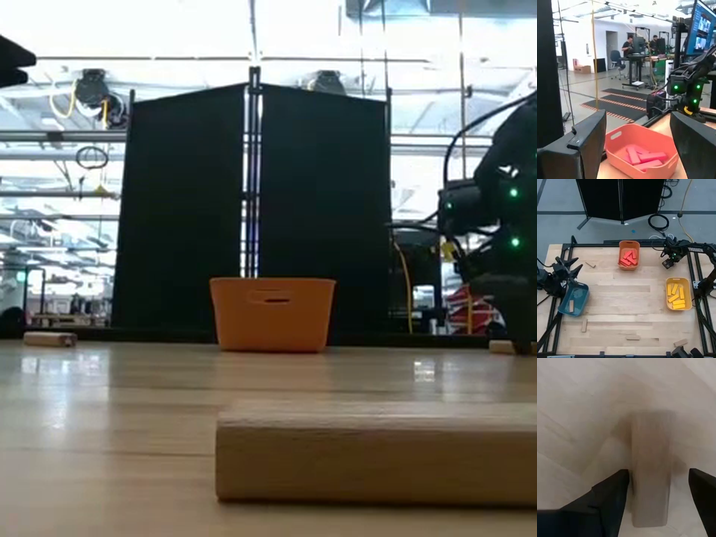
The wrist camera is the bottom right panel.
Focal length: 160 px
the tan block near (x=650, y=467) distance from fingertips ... 1.0 centimetres
